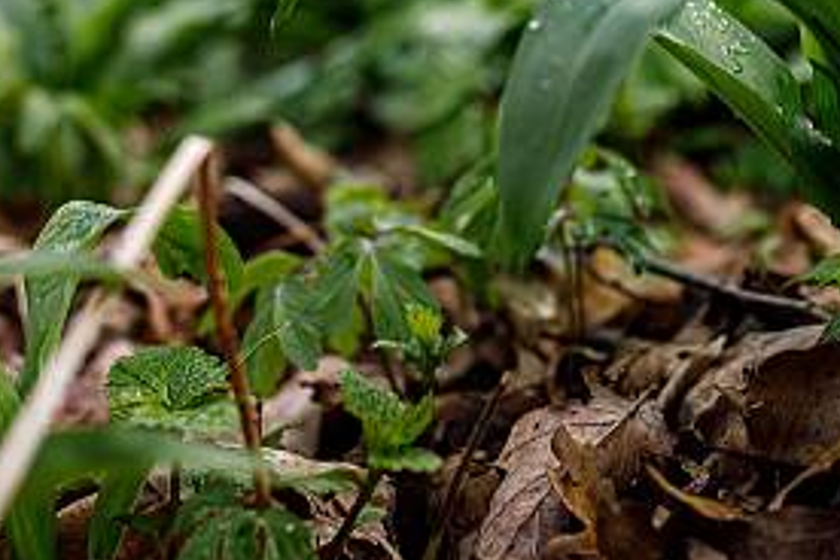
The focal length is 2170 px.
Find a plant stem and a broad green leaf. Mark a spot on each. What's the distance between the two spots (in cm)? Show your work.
Plant stem: at (226, 324), depth ≈ 39.5 cm
Broad green leaf: at (677, 38), depth ≈ 41.3 cm
Offset across the image ≈ 9.8 cm
Depth offset = 41.3 − 39.5 = 1.8 cm
Total distance = √(offset across the image² + depth offset²) = √(9.8² + 1.8²) = 10.0 cm
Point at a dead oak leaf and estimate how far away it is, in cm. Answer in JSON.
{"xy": [540, 467], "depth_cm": 44.8}
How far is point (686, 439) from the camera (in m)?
0.445
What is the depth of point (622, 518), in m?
0.424
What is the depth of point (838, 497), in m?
0.419
